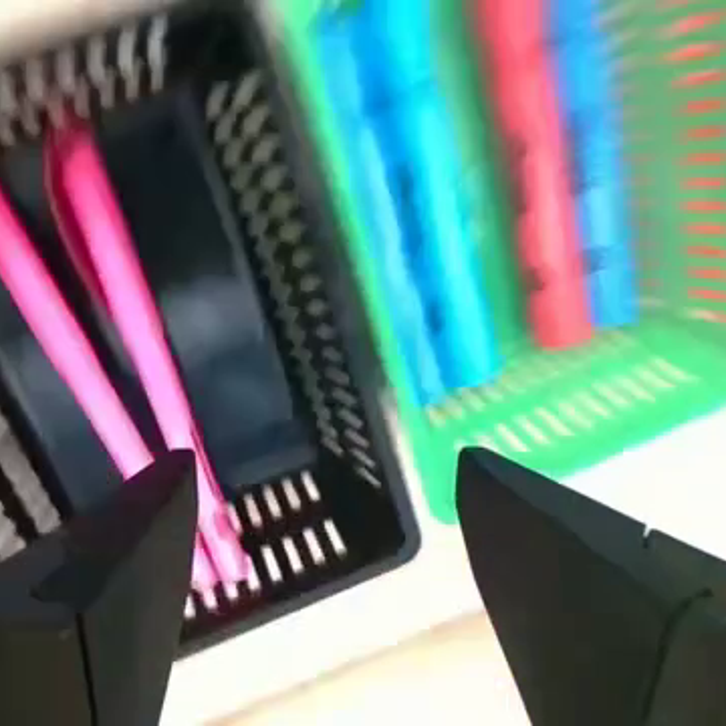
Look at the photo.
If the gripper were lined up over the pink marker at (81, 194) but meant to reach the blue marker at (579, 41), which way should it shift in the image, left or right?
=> right
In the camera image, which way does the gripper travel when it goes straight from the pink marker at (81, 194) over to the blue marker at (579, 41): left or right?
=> right
